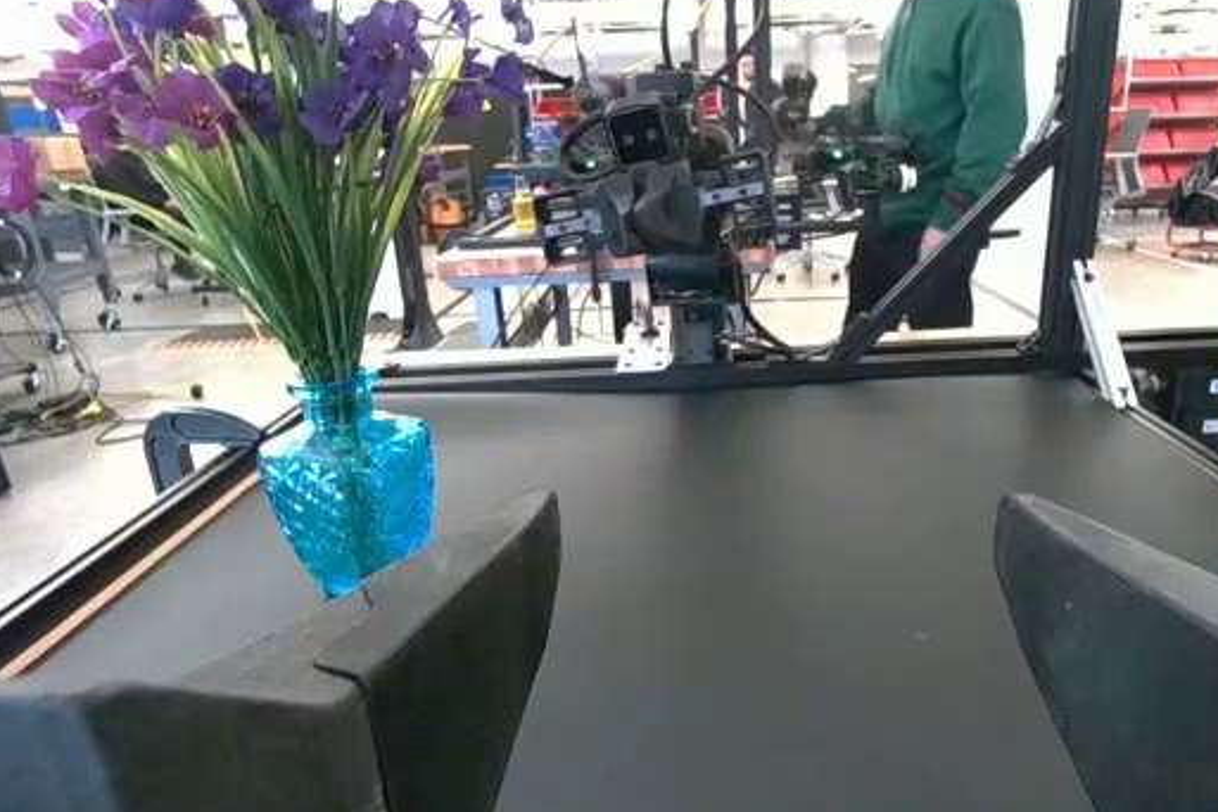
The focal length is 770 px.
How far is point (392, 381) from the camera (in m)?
0.787
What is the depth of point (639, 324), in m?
0.858
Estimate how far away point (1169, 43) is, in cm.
442.0
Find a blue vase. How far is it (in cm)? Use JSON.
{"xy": [345, 466], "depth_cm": 40.3}
